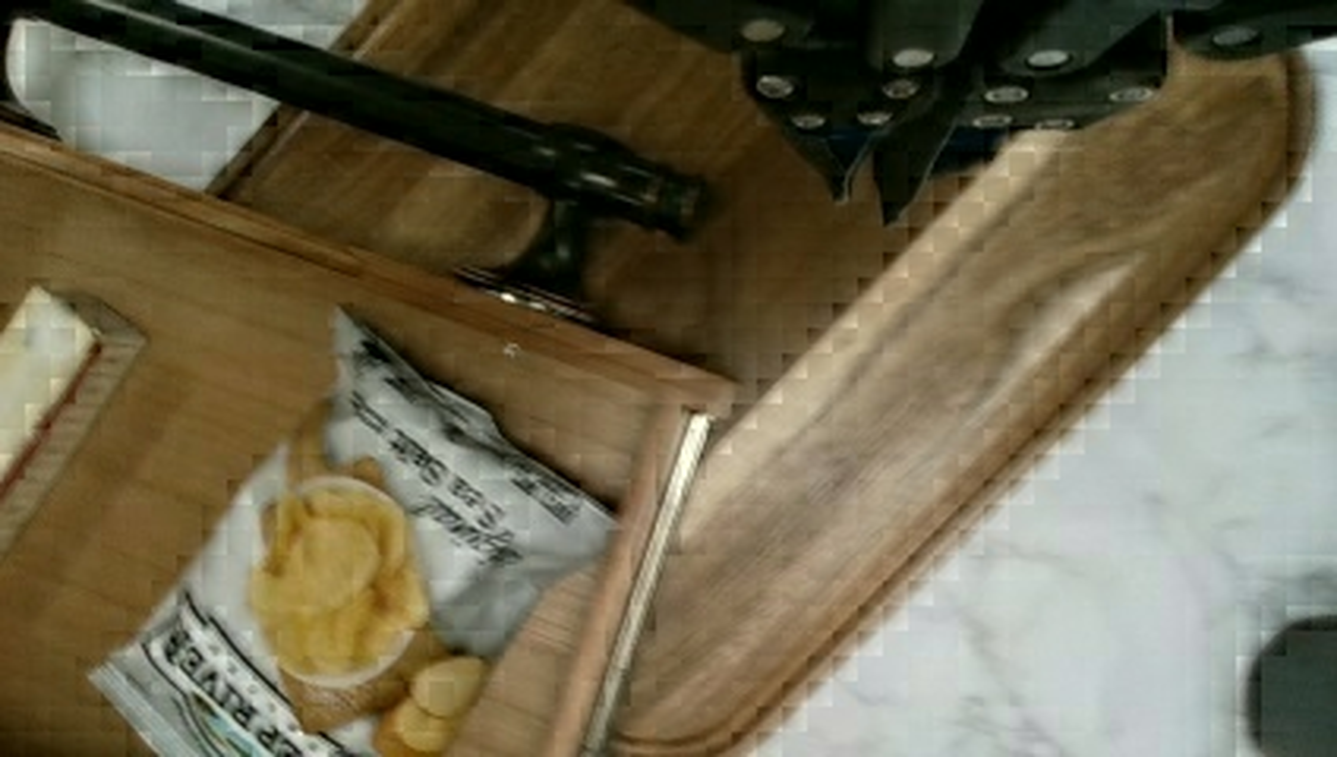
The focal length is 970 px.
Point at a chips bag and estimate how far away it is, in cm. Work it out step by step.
Pixel: (402, 531)
Endpoints: (229, 516), (478, 693)
Apparent size = √((478 - 229)² + (693 - 516)²) = 305 px
Actual size ≈ 11.3 cm
Depth = focal length · actual size / apparent size = 970 · 11.3 / 305 = 35.9 cm
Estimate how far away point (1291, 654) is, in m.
0.360
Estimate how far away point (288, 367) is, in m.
0.383
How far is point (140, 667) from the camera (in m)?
0.359
